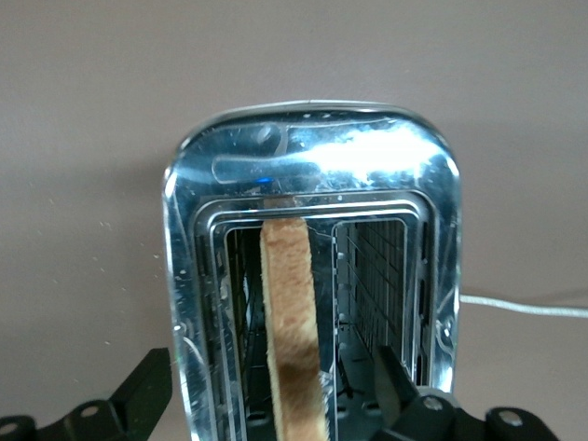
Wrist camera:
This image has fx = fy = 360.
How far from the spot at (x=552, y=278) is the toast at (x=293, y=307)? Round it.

37 centimeters

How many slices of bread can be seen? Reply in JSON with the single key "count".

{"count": 1}

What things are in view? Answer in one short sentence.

A shiny metal toaster, a slice of bread, a white cord and black gripper fingers are in view on a plain grey-beige surface.

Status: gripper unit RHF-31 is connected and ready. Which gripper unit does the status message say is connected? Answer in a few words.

RHF-31

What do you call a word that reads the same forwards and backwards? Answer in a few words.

A palindrome

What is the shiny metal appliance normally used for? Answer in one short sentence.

It is normally used for toasting slices of bread.

